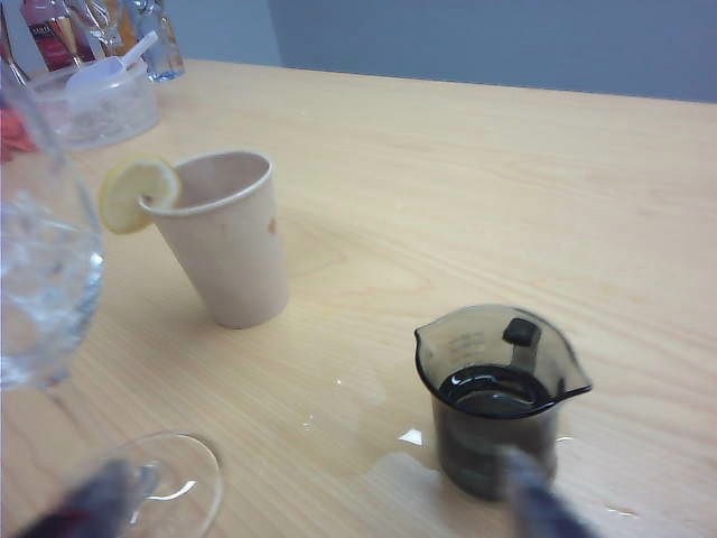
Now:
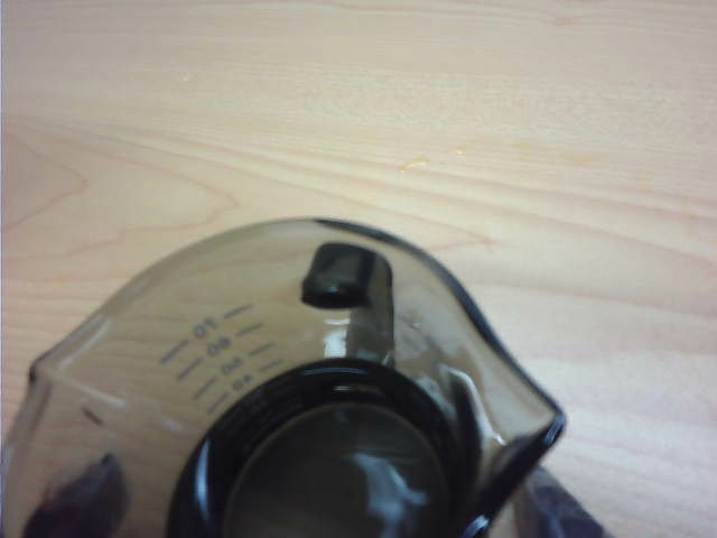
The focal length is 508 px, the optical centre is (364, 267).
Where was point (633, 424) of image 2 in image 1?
[631, 424]
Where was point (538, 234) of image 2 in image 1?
[603, 333]
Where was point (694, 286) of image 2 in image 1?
[680, 373]
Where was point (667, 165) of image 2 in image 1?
[685, 311]
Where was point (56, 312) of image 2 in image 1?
[338, 322]
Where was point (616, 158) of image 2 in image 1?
[657, 302]
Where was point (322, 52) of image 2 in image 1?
[486, 204]
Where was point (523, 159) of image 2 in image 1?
[602, 292]
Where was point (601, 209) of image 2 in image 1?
[641, 327]
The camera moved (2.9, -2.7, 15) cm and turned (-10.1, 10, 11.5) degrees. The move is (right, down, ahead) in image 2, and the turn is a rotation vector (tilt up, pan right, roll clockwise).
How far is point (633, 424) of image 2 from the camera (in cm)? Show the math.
Same point in image 1: (631, 424)
Lens distortion: small
Without the rotation = (631, 424) rotated by (10.1, -10, -11.5) degrees = (535, 281)
Parallax in y = 281 - 424 = -143 px
Pixels from centre = 281 - 267 = 14 px
Depth = (focal length * move down - pixels from centre * move ahead) / parallax = (508 * (-2.7) - 14 * 15) / (-143) = (-1371.6 - 210) / (-143) = -1581.6 / (-143) = 11.1 cm
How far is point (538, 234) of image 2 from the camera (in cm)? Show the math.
Same point in image 1: (603, 333)
Lens distortion: small
Without the rotation = (603, 333) rotated by (10.1, -10, -11.5) degrees = (501, 205)
Parallax in x = 501 - 538 = -37 px
Pixels from centre = 501 - 364 = 137 px
Depth = (focal length * move right - pixels from centre * move ahead) / parallax = (508 * 2.9 - 137 * 15) / (-37) = (1473.2 - 2055) / (-37) = -581.8 / (-37) = 15.7 cm
